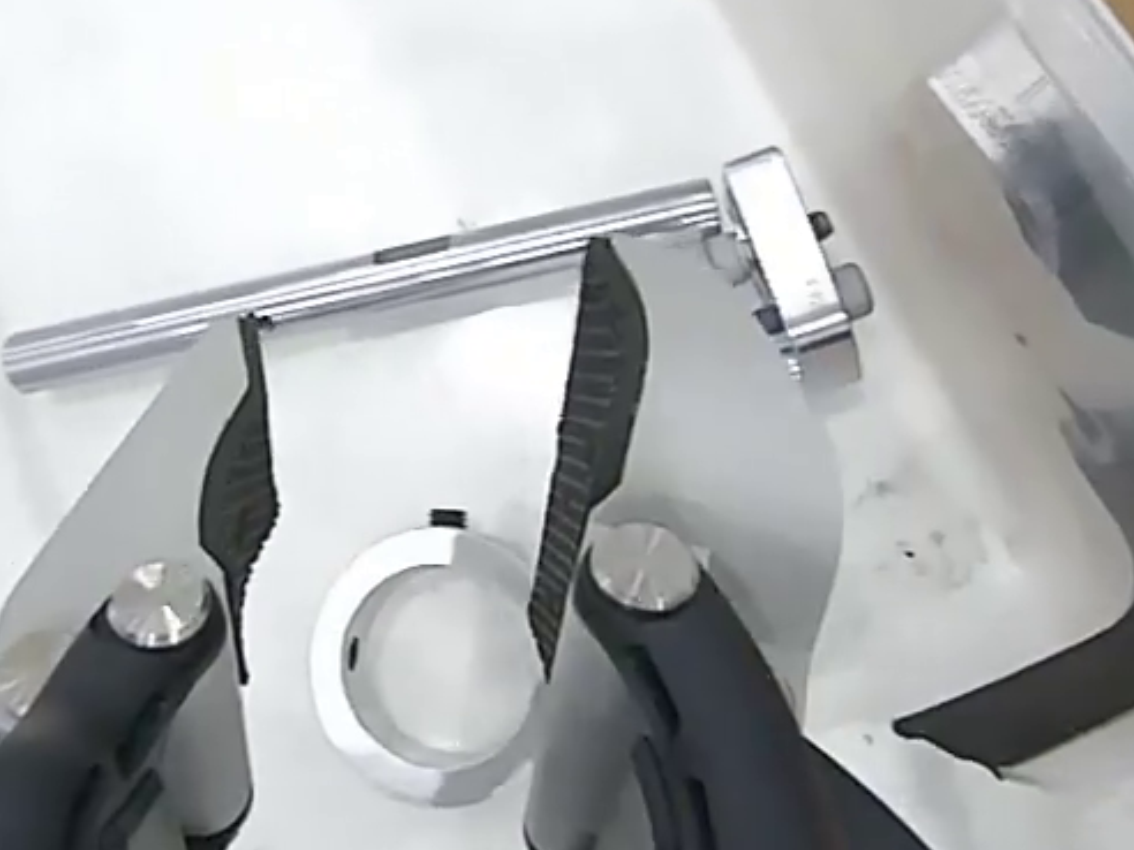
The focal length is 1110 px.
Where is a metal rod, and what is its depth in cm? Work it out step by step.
Position in the image: (457, 263)
Edge pixels: (3, 366), (720, 202)
Size in pixels = √((720 − 3)² + (366 − 202)²) = 736 px
Actual size ≈ 16.3 cm
Depth = focal length × actual size ÷ size in pixels = 1110 × 16.3 ÷ 736 = 24.6 cm
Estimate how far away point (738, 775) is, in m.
0.07
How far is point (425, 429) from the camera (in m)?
0.23
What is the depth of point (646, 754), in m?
0.08
